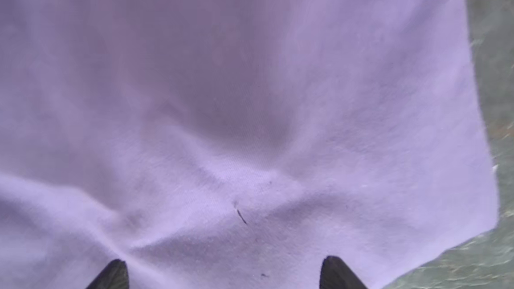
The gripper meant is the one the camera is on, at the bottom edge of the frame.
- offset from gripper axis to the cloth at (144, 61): 0.029 meters to the left; 0.052 meters up
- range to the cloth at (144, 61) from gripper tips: 0.076 meters
